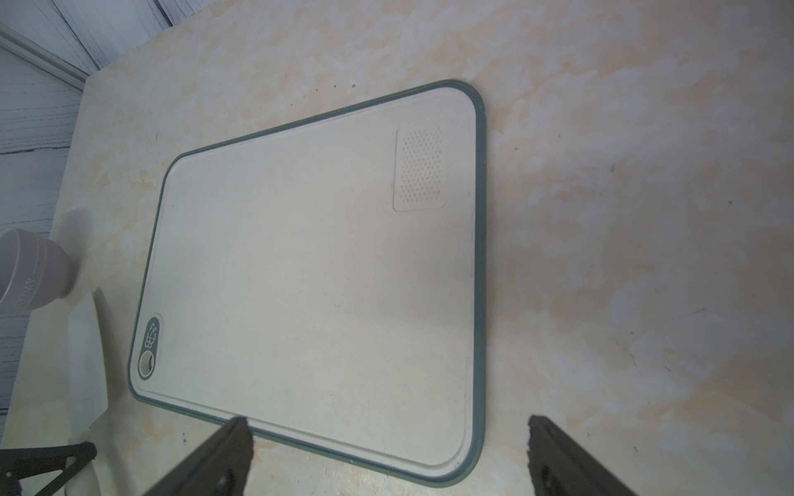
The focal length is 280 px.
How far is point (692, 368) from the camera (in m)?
0.150
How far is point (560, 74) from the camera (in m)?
0.202
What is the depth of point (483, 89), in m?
0.223
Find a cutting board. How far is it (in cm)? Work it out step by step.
Location: (310, 321)
Endpoints: (306, 448), (307, 119)
Size in pixels = √((307 − 306)² + (448 − 119)²) = 329 px
True size ≈ 28.2 cm
Depth = focal length × true size / size in pixels = 280 × 28.2 / 329 = 24.0 cm
